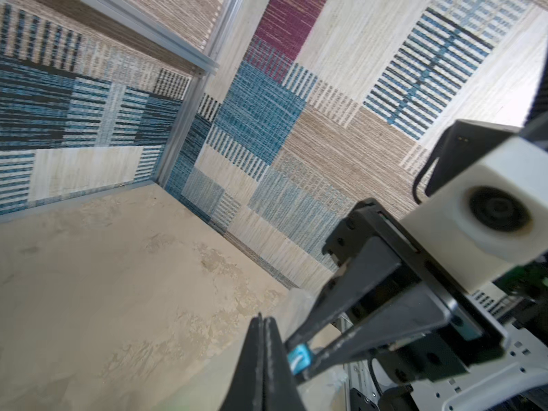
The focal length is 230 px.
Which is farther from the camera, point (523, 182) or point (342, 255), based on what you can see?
point (342, 255)

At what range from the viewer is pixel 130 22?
353 mm

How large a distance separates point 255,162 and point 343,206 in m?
0.279

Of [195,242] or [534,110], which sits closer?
[534,110]

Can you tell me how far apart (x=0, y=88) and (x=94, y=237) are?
26.2 cm

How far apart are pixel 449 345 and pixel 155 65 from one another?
650mm

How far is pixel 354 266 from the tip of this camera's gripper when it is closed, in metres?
0.066

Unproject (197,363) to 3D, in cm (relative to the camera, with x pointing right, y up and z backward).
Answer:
(-13.0, -24.8, -38.8)

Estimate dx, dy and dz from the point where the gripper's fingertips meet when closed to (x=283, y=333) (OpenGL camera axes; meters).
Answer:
(0.014, -0.075, -0.146)

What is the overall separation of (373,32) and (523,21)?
0.905 feet

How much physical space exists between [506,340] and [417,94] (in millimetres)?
558

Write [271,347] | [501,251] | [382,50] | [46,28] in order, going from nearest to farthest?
[271,347]
[501,251]
[46,28]
[382,50]

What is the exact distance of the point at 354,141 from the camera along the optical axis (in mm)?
599

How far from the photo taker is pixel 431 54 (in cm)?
51.4

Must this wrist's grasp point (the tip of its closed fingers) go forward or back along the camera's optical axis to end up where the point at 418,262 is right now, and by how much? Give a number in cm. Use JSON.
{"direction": "forward", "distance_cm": 4.2}

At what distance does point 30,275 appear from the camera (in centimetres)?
33.9

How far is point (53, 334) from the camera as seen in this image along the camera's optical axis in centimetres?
30.7

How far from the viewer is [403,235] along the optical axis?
15.0cm

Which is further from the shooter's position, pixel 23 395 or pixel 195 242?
pixel 195 242

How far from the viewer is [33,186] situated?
42.6cm

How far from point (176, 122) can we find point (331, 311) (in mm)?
716

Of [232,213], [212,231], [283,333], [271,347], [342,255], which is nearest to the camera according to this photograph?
[271,347]

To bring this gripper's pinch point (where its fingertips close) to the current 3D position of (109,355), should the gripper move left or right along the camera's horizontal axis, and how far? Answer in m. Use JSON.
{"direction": "left", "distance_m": 0.232}

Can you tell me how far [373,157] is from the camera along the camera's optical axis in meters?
0.599

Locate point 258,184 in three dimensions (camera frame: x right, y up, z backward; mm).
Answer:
(-50, 62, -700)

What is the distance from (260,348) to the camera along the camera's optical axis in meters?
0.076

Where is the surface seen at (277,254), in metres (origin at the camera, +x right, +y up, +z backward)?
(0.009, -0.146, -0.745)
